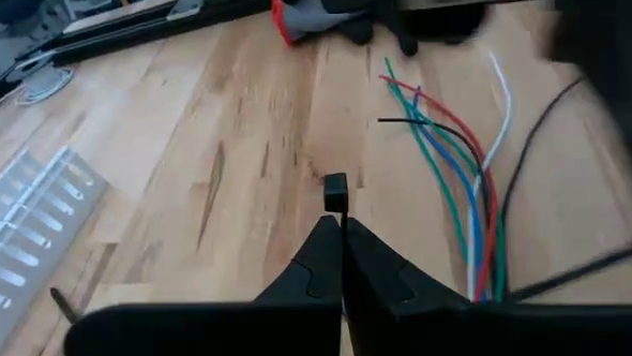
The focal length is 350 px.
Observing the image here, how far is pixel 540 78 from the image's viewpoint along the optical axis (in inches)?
9.31

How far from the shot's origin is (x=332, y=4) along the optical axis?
1.154ft

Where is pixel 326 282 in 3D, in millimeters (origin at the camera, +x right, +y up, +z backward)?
(2, -20, -66)

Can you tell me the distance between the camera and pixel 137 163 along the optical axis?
1.008ft

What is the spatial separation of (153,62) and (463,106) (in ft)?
1.247

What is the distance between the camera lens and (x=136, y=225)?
10.14 inches

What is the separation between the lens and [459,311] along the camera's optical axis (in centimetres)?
3.9

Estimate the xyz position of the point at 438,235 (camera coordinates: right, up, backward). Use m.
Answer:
(0.066, -0.031, -0.188)

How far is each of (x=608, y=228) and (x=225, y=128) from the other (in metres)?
0.268

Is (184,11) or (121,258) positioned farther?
(184,11)

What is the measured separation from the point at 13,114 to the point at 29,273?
34.8 cm

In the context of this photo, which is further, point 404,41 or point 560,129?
point 404,41

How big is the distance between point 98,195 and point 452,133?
0.927 ft

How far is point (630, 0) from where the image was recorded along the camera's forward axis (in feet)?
0.301

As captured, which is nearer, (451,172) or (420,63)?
(451,172)

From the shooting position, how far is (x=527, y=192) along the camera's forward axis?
0.189 m

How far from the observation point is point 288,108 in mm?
295

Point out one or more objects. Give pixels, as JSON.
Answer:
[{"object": "ziptie", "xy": [335, 192]}, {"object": "cables", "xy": [469, 194]}]
